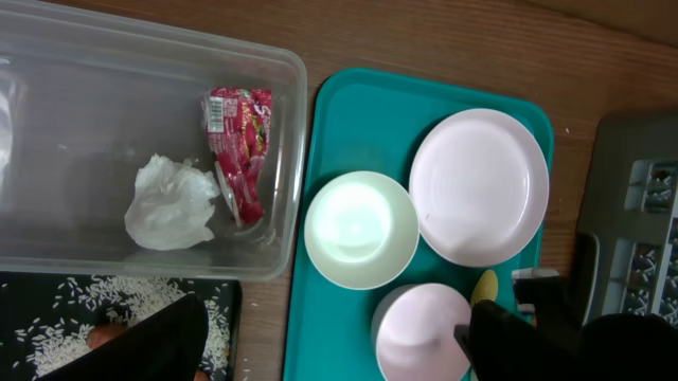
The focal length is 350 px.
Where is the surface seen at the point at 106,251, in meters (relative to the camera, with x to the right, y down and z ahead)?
(-0.234, 0.060, 0.342)

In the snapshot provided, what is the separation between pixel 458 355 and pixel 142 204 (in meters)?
0.367

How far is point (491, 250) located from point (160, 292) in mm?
379

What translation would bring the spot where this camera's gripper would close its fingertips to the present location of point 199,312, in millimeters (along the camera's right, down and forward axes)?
(-37, -1, -3)

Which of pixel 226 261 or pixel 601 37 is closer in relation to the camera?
pixel 226 261

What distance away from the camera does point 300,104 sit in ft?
0.916

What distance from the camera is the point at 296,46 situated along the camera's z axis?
1.239 ft

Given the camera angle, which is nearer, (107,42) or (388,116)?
(107,42)

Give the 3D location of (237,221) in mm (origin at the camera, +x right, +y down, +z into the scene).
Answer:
(-97, 29, 327)

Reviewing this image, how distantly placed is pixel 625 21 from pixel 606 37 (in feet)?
0.081

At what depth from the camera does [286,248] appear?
283 millimetres

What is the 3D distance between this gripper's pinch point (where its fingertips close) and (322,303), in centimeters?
31.0

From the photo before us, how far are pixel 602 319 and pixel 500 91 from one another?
11.52 inches

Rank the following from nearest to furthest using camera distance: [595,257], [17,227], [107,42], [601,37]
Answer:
[107,42] < [17,227] < [595,257] < [601,37]

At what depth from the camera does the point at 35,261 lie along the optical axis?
0.249 metres

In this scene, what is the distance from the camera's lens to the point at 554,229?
45.6cm

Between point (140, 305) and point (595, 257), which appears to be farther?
point (595, 257)

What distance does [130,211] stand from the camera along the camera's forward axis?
30.4cm

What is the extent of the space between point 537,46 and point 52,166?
0.573 m

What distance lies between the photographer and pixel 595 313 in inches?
16.41

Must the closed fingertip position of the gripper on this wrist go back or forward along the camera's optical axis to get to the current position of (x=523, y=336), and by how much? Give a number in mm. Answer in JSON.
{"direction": "back", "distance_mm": 24}

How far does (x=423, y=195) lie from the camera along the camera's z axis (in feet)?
1.320

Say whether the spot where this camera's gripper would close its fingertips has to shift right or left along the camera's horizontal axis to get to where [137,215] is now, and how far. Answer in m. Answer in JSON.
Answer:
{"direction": "left", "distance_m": 0.177}

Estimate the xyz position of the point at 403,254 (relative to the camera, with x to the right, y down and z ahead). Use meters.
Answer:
(0.071, 0.071, 0.385)

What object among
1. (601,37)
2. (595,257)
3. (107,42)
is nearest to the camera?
(107,42)

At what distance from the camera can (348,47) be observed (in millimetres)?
390

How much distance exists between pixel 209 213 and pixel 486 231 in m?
0.323
